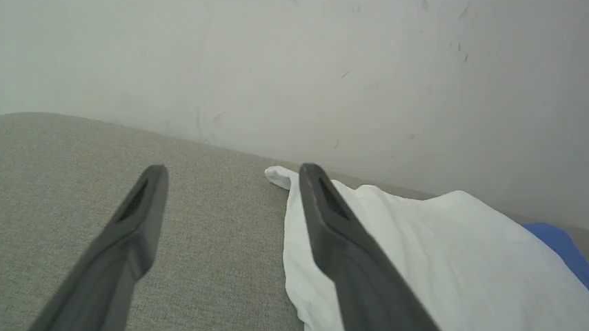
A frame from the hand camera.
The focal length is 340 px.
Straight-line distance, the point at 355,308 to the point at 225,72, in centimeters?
approximately 53.8 centimeters
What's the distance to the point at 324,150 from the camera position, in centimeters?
approximately 64.6 centimeters
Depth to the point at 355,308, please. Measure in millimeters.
approximately 72 millimeters
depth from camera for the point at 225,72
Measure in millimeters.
approximately 561 millimeters
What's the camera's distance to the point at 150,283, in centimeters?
approximately 26.1 centimeters
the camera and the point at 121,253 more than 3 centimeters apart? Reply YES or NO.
YES
